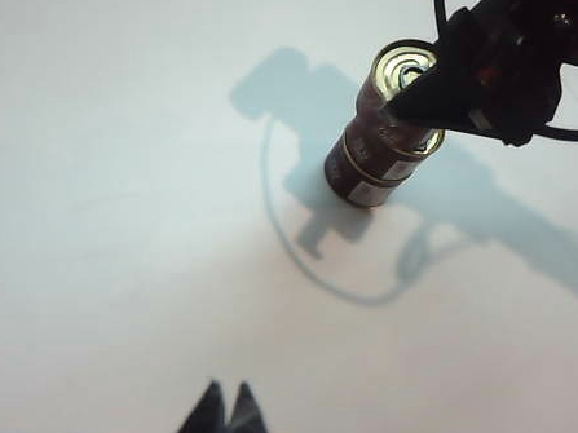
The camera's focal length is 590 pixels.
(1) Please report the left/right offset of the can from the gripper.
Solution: Right by 6.5 centimeters.
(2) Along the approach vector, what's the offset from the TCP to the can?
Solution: 25.1 centimeters.
